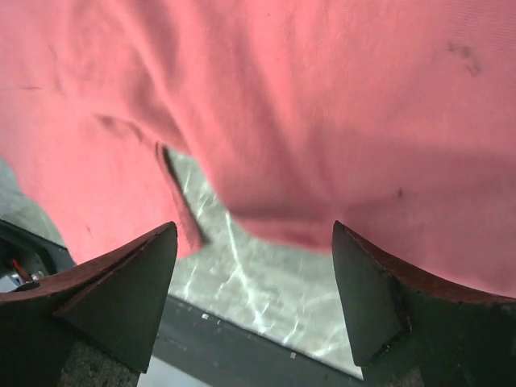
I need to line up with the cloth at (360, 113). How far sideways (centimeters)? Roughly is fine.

4 cm right.

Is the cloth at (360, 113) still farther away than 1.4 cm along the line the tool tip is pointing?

Yes.

